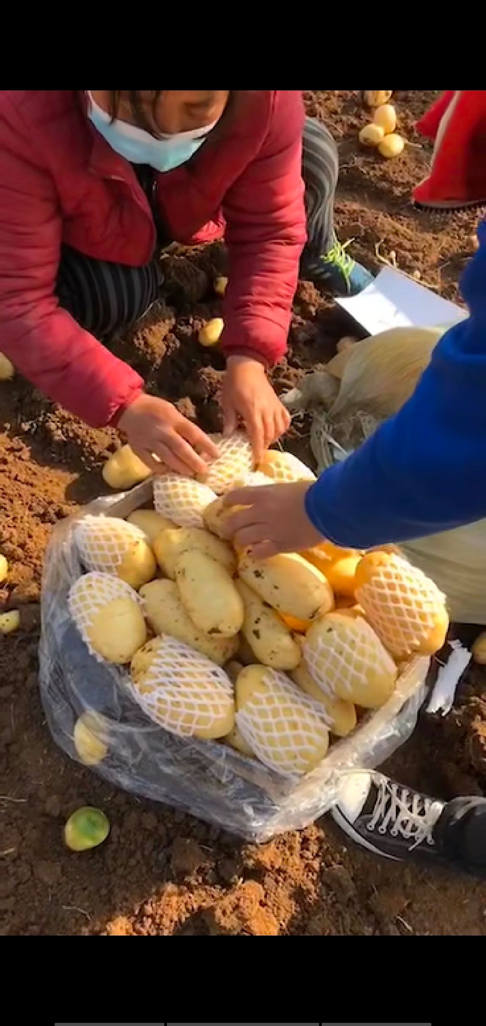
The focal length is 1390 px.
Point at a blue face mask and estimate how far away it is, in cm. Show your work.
Position in the image: (146, 143)
Endpoints: (89, 119), (194, 153)
Span in the image = sqrt((194 - 89)**2 + (153 - 119)**2) = 110 px
Actual span ~ 12.9 cm
Depth = focal length * actual span / span in the image = 1390 * 12.9 / 110 = 163.0 cm
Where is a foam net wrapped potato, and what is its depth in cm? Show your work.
Position in the image: (182, 690)
Endpoints: (137, 653), (231, 730)
Span in the image = sqrt((231 - 137)**2 + (730 - 653)**2) = 122 px
Actual span ~ 14.0 cm
Depth = focal length * actual span / span in the image = 1390 * 14.0 / 122 = 159.5 cm
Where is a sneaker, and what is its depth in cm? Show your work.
Position in the image: (388, 817)
Endpoints: (339, 791), (437, 845)
Span in the image = sqrt((437 - 339)**2 + (845 - 791)**2) = 112 px
Actual span ~ 15.3 cm
Depth = focal length * actual span / span in the image = 1390 * 15.3 / 112 = 189.9 cm
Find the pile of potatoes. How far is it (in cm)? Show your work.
Position in the image: (244, 620)
Endpoints: (84, 567), (438, 647)
Span in the image = sqrt((438 - 84)**2 + (647 - 567)**2) = 363 px
Actual span ~ 42.5 cm
Depth = focal length * actual span / span in the image = 1390 * 42.5 / 363 = 162.7 cm
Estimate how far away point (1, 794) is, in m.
1.858
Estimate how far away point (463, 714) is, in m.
1.976
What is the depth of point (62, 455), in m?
2.176
